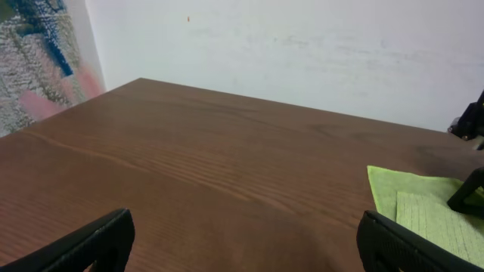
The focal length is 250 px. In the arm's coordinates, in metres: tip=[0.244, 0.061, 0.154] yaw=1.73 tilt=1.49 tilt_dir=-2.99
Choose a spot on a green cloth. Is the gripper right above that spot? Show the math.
Green cloth: at (412, 196)
Going straight down, the gripper lands: below the image
Gap right in the image ≈ 0.257 m
Gap up in the image ≈ 0.195 m
Image right, in the arm's axes = (cos(yaw), sin(yaw)) = (cos(1.73), sin(1.73)) = (-0.159, 0.987)
Image up, in the arm's axes = (-sin(yaw), cos(yaw)) = (-0.987, -0.159)
Move = gap right × image right + gap up × image up = 0.257 × (-0.159, 0.987) + 0.195 × (-0.987, -0.159) = (-0.233, 0.223) m
Goal = tip + move = (0.244, 0.061) + (-0.233, 0.223) = (0.011, 0.284) m
Distance to move = √((-0.233)² + 0.223²) = 0.323 m
Lined up (within 0.02 m)? 0.323 ≥ 0.02, so no
